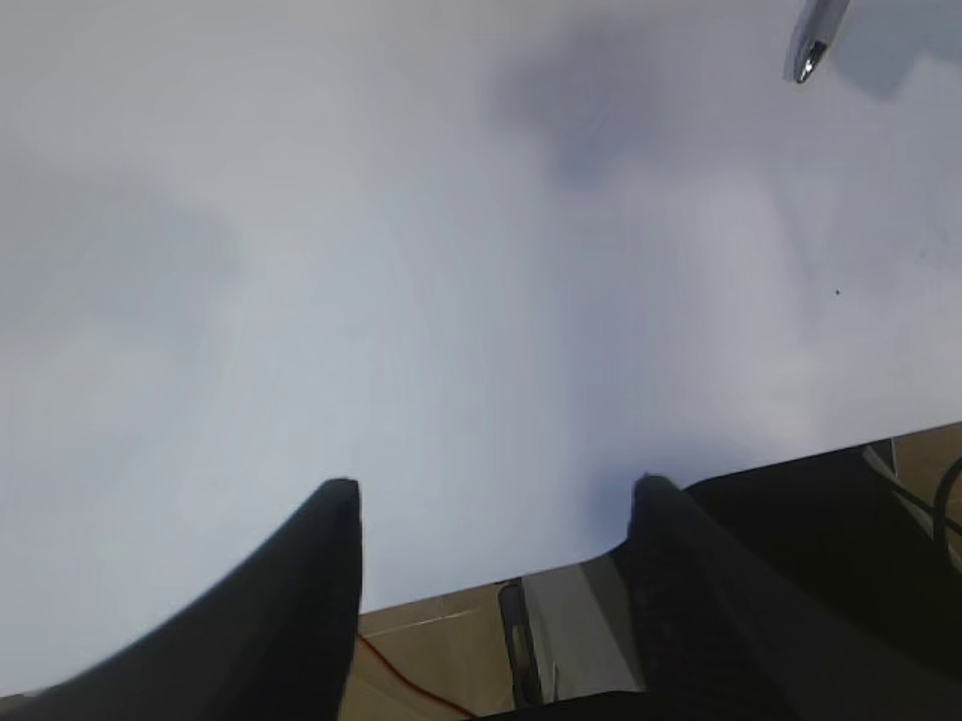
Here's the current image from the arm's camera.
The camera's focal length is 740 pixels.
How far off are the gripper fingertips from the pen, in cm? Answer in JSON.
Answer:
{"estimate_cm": 28.1}
